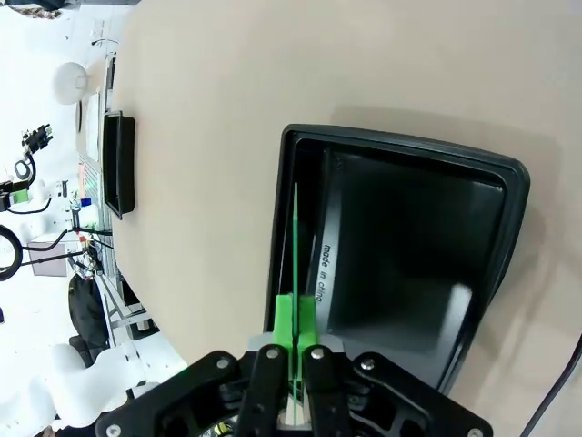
Measured from the camera, pixel x=235, y=323 is 33 cm away.
From the viewpoint of this photo, pixel x=209, y=113 is 31 cm away.
Pixel x=240, y=309 is at a depth of 32 cm.
The depth at pixel x=181, y=115 is 36 cm.
The estimated distance from pixel x=158, y=56 to pixel x=181, y=115 is 14 cm.
Pixel x=53, y=330 sits deeper in the scene than pixel x=121, y=298, by 39 cm.
The depth of pixel x=158, y=56 is 40 cm.
